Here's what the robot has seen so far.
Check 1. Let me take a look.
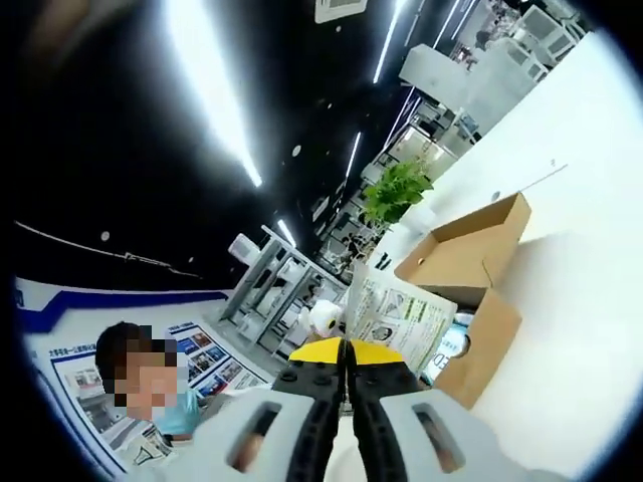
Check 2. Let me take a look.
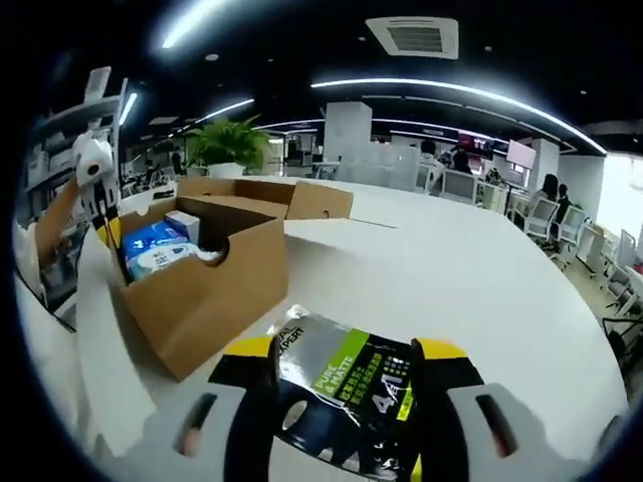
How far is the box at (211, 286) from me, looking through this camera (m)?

0.13

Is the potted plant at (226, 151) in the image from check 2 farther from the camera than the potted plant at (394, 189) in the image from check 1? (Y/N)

N

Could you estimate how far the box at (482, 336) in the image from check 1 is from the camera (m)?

0.18

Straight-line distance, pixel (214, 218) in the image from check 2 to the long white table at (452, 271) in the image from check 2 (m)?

0.35

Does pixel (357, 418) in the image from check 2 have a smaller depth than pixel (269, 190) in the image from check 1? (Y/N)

Y

